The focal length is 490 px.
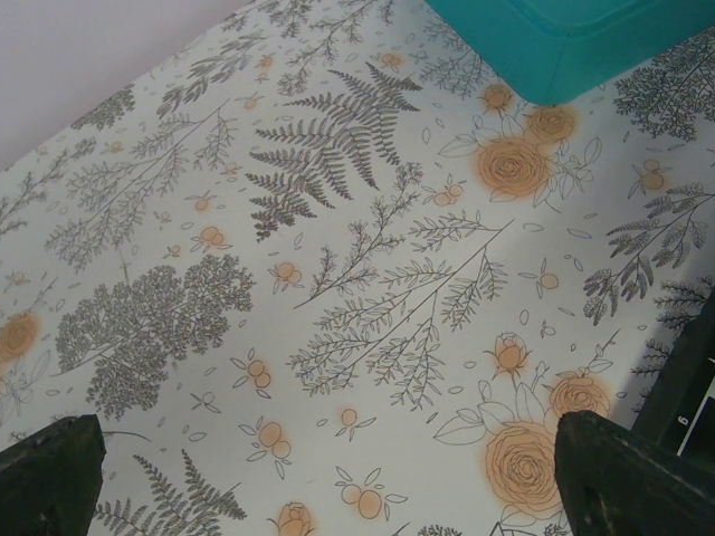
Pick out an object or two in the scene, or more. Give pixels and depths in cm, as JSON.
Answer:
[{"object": "floral tablecloth", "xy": [178, 313], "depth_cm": 28.7}]

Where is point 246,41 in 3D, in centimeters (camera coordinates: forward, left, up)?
(37.8, 8.9, 18.1)

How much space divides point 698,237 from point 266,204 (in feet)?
0.81

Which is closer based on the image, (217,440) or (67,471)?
(67,471)

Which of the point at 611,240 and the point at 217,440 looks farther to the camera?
the point at 611,240

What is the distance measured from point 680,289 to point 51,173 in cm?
41.5

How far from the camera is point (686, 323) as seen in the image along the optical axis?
25.1cm

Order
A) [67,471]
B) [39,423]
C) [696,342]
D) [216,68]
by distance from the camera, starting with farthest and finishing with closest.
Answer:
[216,68] > [39,423] > [696,342] > [67,471]

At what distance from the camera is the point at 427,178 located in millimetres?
308

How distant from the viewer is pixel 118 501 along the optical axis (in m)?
0.25

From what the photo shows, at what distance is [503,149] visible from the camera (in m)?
0.31

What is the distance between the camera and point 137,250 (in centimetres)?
30.9

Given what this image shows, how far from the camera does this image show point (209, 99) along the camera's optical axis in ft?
1.17

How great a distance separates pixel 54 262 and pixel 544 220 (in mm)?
316

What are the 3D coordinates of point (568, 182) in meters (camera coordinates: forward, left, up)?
(0.297, -0.124, 0.051)

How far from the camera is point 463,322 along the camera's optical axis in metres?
0.27

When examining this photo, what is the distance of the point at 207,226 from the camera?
12.23 inches

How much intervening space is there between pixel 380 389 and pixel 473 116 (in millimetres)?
187
